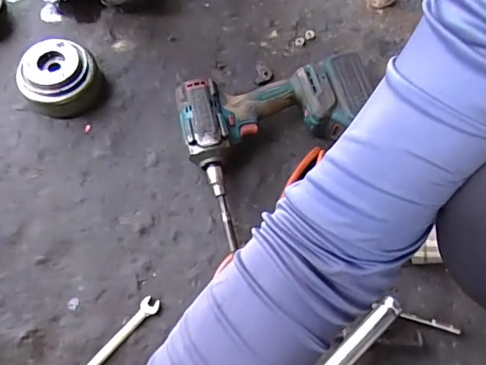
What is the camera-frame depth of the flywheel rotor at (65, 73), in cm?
64.9
